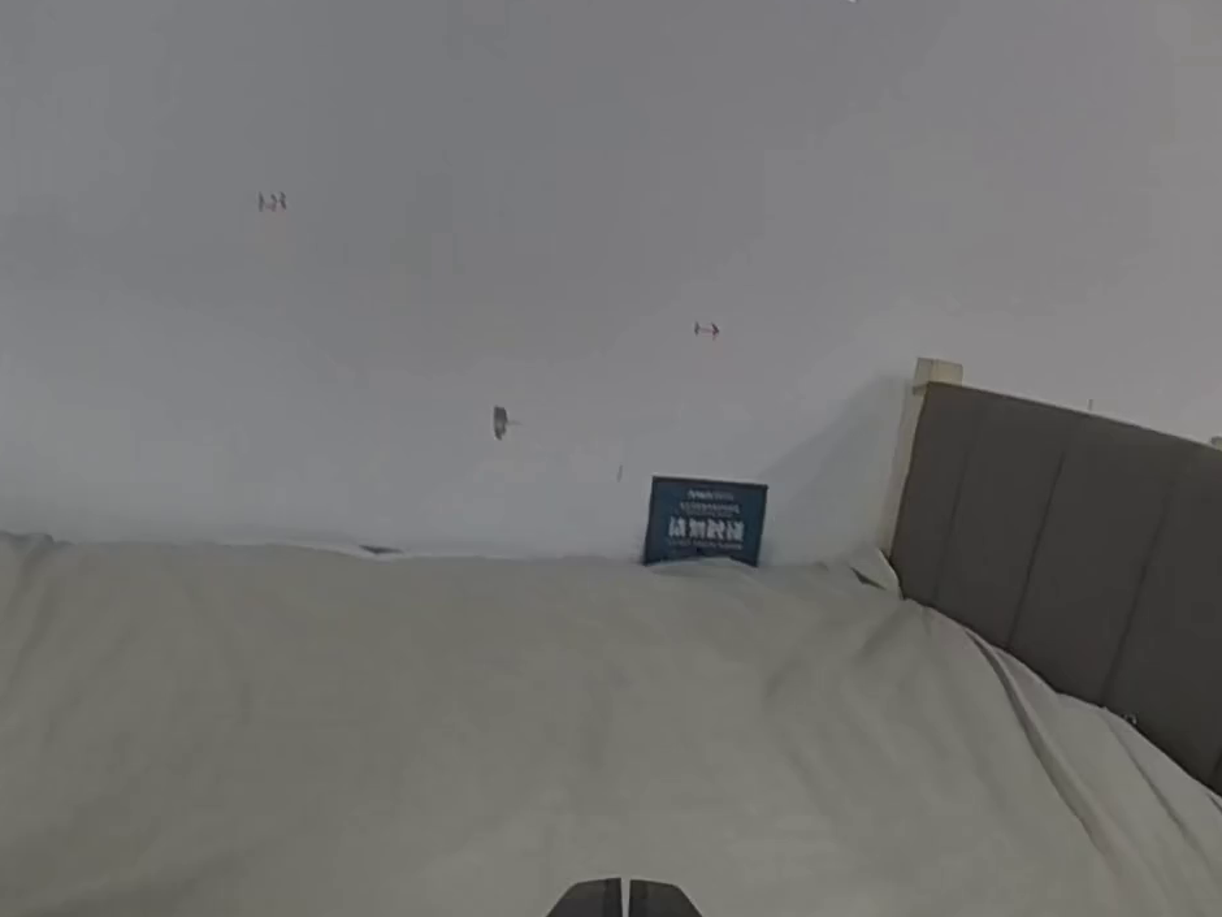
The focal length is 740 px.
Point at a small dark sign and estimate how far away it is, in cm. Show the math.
Position in the image: (696, 520)
Endpoints: (649, 520), (762, 527)
Apparent size = √((762 − 649)² + (527 − 520)²) = 113 px
Real size ≈ 17.4 cm
Distance from the camera = focal length × real size ÷ apparent size = 740 × 17.4 ÷ 113 = 113.9 cm
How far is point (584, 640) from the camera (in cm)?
73.1
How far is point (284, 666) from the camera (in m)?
0.597
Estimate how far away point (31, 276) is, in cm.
76.5
